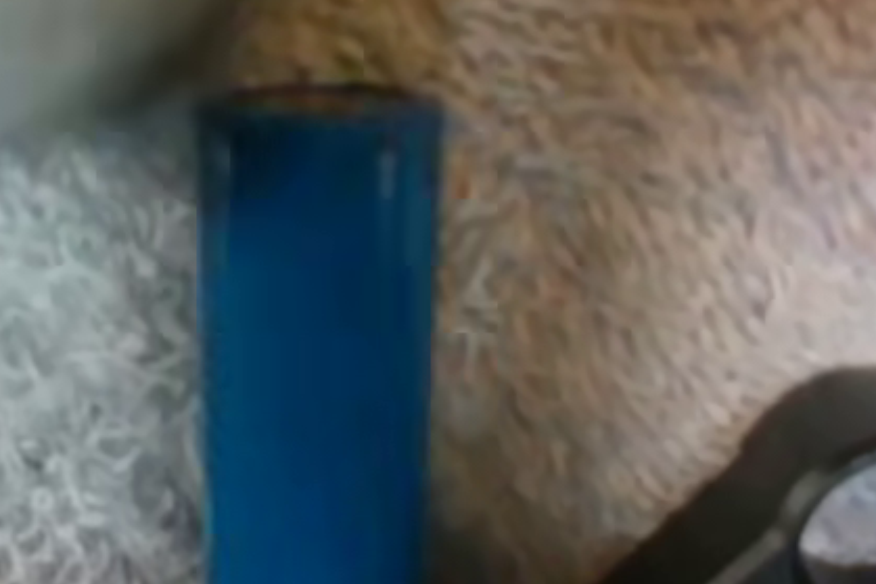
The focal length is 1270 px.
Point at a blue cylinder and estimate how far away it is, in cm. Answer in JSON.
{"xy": [320, 176], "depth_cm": 7.4}
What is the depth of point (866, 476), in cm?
10.2
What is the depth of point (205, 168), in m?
0.079
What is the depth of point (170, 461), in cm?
11.4
